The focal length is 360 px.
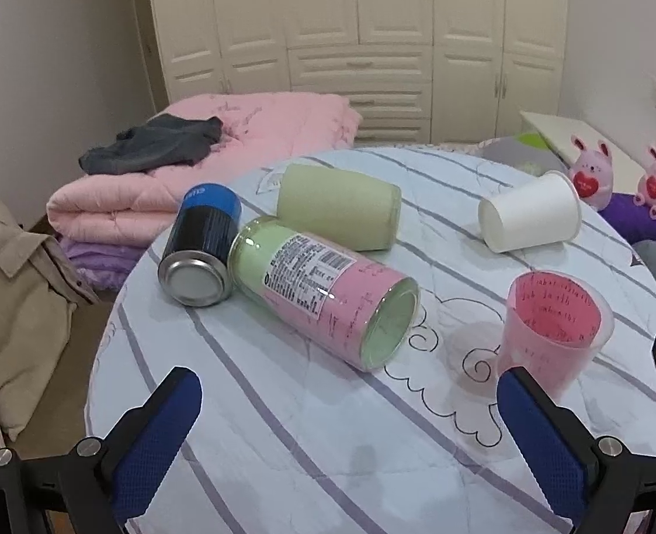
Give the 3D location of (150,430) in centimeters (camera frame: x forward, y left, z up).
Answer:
(7.6, 4.5, -4.1)

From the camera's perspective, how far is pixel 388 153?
1.644 ft

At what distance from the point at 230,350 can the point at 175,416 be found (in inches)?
6.73

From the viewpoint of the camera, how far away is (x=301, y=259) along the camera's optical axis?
23.5 cm

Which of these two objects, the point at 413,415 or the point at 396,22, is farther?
the point at 396,22

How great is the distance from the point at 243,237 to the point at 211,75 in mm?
2051

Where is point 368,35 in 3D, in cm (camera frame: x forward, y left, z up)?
(163.9, -20.4, 124.3)

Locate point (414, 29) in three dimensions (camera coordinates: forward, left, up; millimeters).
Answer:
(1579, -445, 1268)

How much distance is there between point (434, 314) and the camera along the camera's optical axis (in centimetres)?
26.9

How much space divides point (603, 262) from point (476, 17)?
6.065 feet

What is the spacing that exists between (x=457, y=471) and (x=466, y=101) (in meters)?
2.061

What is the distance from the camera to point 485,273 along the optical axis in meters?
0.299

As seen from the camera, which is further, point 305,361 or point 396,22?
point 396,22

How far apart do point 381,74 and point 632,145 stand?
1349mm

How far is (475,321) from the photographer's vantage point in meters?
0.259

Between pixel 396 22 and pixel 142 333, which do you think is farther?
pixel 396 22

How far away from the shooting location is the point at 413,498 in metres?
0.165

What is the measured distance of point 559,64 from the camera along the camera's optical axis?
151.1 centimetres

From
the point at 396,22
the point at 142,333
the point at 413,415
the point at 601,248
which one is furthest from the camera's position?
the point at 396,22

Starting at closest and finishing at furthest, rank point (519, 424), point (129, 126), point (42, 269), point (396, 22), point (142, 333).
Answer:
point (519, 424) → point (142, 333) → point (42, 269) → point (396, 22) → point (129, 126)

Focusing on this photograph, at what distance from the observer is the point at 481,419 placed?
19.7 centimetres

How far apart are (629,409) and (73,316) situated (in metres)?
1.001

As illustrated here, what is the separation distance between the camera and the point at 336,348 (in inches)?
8.59
